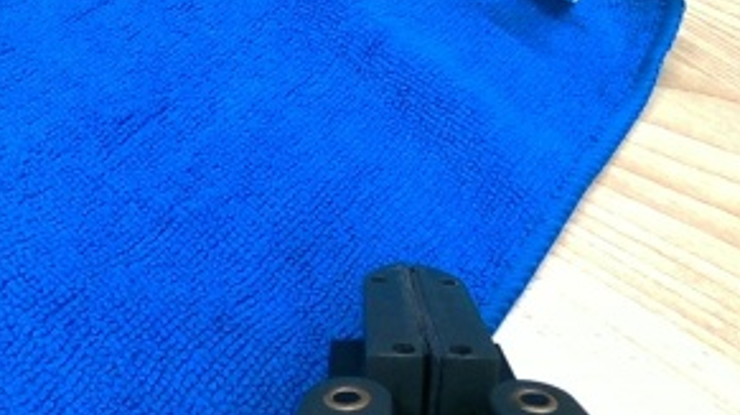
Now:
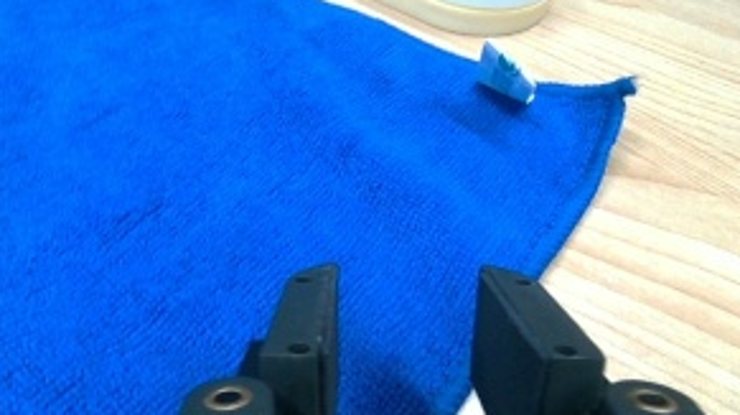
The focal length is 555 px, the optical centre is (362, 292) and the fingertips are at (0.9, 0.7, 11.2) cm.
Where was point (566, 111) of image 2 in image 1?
[616, 13]
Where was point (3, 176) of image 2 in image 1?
out of view
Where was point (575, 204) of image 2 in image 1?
[623, 117]
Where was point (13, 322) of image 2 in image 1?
[6, 228]
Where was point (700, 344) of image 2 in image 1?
out of view
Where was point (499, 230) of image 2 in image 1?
[540, 141]
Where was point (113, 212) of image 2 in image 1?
[113, 113]
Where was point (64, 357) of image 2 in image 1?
[64, 267]
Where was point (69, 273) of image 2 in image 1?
[67, 178]
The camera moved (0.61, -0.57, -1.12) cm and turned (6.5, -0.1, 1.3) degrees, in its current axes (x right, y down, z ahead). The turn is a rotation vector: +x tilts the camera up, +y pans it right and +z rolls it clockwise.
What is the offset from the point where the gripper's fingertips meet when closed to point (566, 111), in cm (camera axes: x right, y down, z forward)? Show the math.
In image 1: (616, 13)
Lens distortion: small
Corrected for the turn = (616, 13) rotated by (-6.5, 0.1, -1.3) degrees = (599, 82)
Parallax in x = 599 - 566 = 33 px
Pixels from centre = 599 - 362 = 237 px
Depth = (focal length · move right - pixels from centre · move ahead) / parallax = (555 · 0.61 - 237 · (-1.12)) / 33 = (338.55 - (-265.44)) / 33 = 603.99 / 33 = 18.3 cm
Right of the camera = (x - centre x) · depth / focal length = (566 - 362) · 18.3 / 555 = 6.7 cm
Down from the camera = (y - centre y) · depth / focal length = (111 - 292) · 18.3 / 555 = -6.0 cm
From the fingertips = (right, down, depth) - fingertips = (6.7, -6.0, 18.3) - (0.9, 0.7, 11.2) = (5.8, -6.7, 7.1) cm
If I closed now, would that point be between the fingertips? no
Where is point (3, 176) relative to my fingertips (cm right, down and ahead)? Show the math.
In image 1: out of view, so can't triangulate
Depth by eye ≈ 15.9 cm
Right of the camera = (x - centre x) · depth / focal length = (3 - 362) · 15.9 / 555 = -10.3 cm
Down from the camera = (y - centre y) · depth / focal length = (176 - 292) · 15.9 / 555 = -3.3 cm
From the fingertips = (right, down, depth) - fingertips = (-10.3, -3.3, 15.9) - (0.9, 0.7, 11.2) = (-11.2, -4.0, 4.7) cm
If I closed now, would that point be between the fingertips? no
